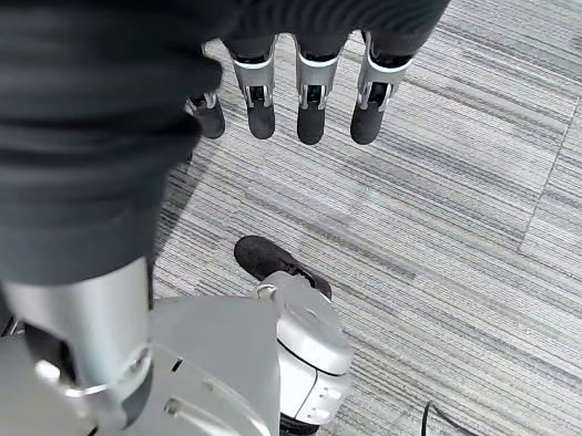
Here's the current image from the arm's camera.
> Ranking the spot at pixel column 58, row 339 and the spot at pixel column 531, row 319 by distance from the camera, which comes out farther?
The spot at pixel column 531, row 319.
> Of the spot at pixel column 337, row 418 and the spot at pixel column 520, row 6, which one is farther from the camera?
The spot at pixel column 520, row 6.
> Camera-to-spot at pixel column 478, row 286 range? A rough figure will do. Write numbers in words.
Fifty-six centimetres.
> Give me the depth of the spot at pixel column 338, row 101. A rough figure will do. Write numbers in words.
Sixty-two centimetres.
> Estimate how far from the lens the spot at pixel column 430, row 75 is. A rough figure will do. Write numbers in words.
Sixty-two centimetres.
> distance from the spot at pixel column 430, row 75 to the spot at pixel column 520, row 6? A rough figure will do. Write numbers in words.
Twenty-one centimetres.
